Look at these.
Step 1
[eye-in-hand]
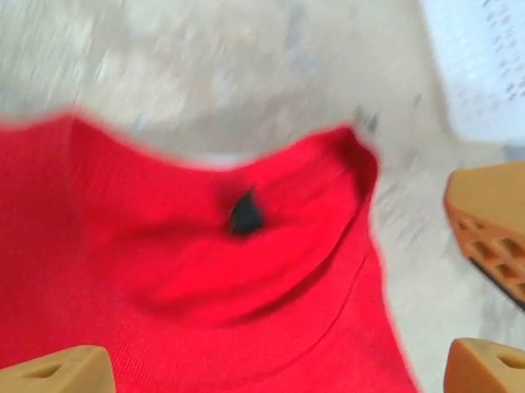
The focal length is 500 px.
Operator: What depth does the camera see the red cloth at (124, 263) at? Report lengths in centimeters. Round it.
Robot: Around 15cm
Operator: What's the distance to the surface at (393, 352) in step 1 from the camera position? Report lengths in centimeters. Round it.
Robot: Around 25cm
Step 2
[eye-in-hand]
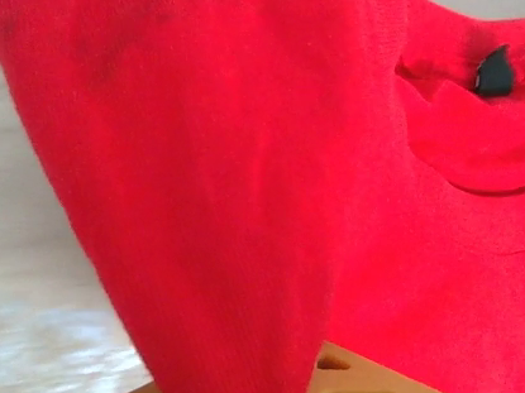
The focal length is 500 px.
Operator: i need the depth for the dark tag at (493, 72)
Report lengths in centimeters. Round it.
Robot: Around 18cm
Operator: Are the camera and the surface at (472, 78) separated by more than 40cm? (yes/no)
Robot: No
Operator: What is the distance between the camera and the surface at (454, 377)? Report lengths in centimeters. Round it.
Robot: Around 18cm
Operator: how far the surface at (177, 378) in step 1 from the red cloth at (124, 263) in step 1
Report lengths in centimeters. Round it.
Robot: Around 4cm
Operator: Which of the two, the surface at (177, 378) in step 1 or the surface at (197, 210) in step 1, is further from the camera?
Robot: The surface at (197, 210) in step 1
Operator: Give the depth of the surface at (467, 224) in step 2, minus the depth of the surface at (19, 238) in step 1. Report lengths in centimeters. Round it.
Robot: 5cm
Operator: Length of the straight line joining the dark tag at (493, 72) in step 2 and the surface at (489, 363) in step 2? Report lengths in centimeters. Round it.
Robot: Around 11cm
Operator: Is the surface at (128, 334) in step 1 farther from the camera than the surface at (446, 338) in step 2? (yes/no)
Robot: No
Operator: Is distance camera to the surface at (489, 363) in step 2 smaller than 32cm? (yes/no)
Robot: Yes
